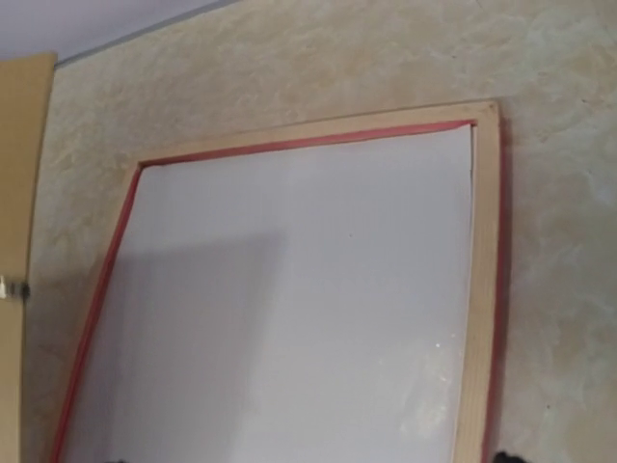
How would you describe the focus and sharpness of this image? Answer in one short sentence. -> The image is a little soft and lacks fine detail.
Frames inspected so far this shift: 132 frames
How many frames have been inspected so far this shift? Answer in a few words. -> 132 frames
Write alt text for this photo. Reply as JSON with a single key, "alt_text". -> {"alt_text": "A white panel in a light wooden frame with red edging, lying on a beige marbled surface with a shadow across part of it."}
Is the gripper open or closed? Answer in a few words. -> Can't tell from this view.
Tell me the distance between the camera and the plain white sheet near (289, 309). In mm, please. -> About 326 millimetres.
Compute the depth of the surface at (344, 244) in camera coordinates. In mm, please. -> About 326 millimetres.
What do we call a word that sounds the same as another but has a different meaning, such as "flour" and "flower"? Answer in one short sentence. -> It is called a homophone.
